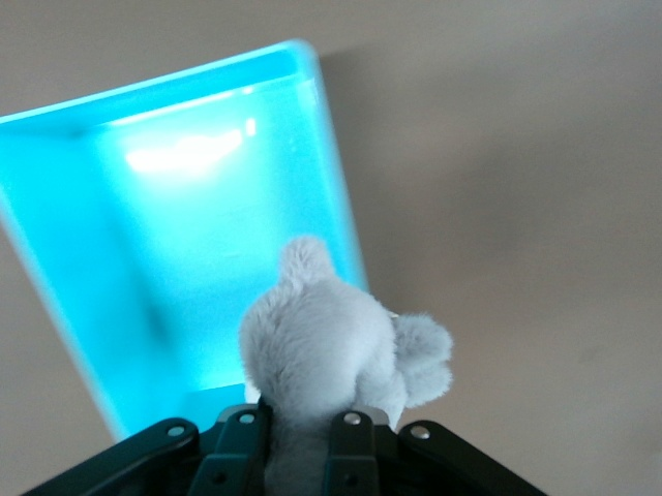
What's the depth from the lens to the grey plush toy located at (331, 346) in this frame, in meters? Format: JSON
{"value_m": 0.153}

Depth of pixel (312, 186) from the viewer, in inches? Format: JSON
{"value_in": 15.1}

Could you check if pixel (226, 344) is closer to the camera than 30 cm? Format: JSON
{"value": false}

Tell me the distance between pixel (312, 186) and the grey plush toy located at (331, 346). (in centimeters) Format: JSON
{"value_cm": 25.2}

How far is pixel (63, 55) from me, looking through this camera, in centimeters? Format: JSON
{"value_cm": 34.3}

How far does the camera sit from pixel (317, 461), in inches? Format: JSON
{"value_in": 5.0}

